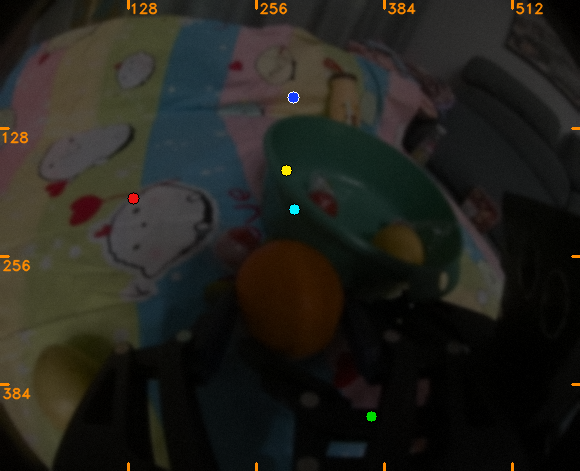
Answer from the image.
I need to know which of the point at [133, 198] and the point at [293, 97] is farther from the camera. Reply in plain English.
I'd go with the point at [293, 97].
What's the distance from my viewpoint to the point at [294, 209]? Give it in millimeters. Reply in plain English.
I'd say 132 mm.
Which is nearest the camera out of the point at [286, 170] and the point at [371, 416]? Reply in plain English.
The point at [371, 416] is closer.
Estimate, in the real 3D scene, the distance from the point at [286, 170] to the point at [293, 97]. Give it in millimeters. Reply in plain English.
Around 290 mm.
